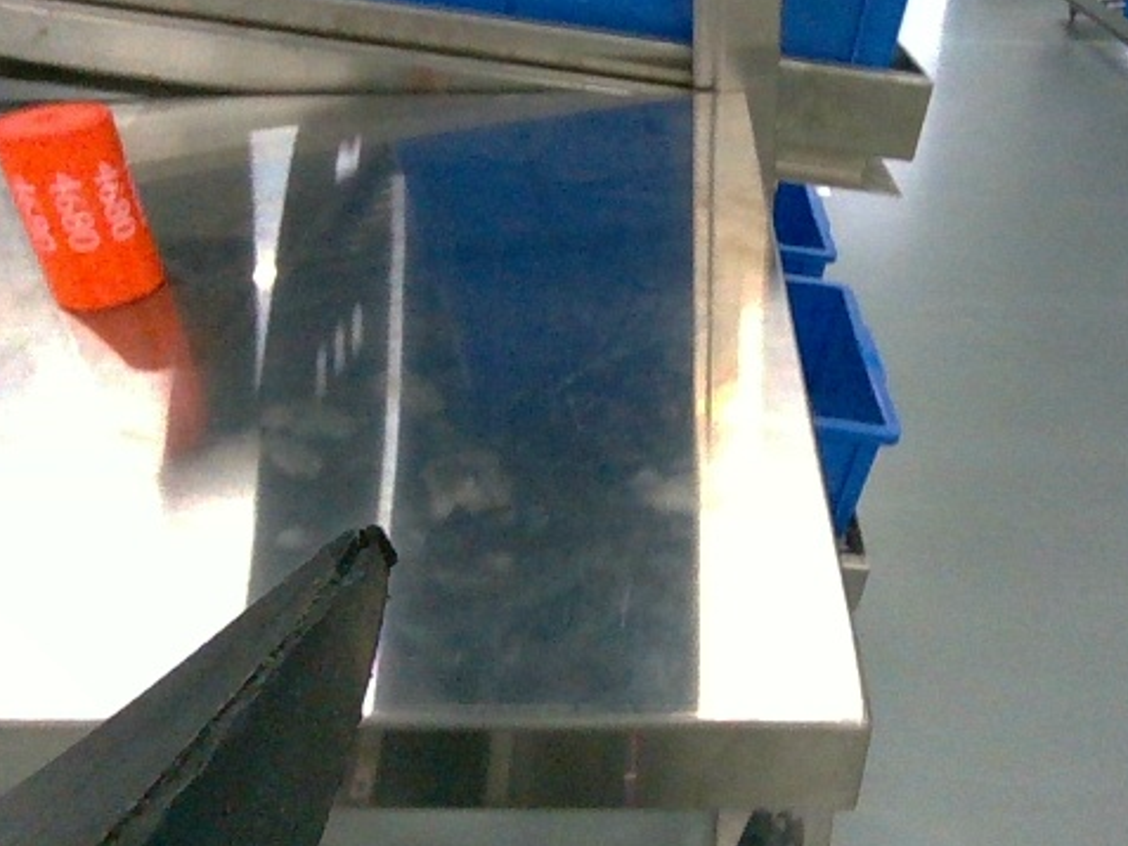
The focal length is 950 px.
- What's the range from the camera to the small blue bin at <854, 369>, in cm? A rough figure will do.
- The distance between the lens and the small blue bin at <854, 369> is 119 centimeters.
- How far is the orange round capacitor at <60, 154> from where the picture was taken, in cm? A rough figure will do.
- The estimated depth of the orange round capacitor at <60, 154> from the camera is 40 centimeters.
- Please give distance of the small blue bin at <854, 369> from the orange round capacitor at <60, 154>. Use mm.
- The 3D distance between the small blue bin at <854, 369> and the orange round capacitor at <60, 154> comes to 935 millimeters.
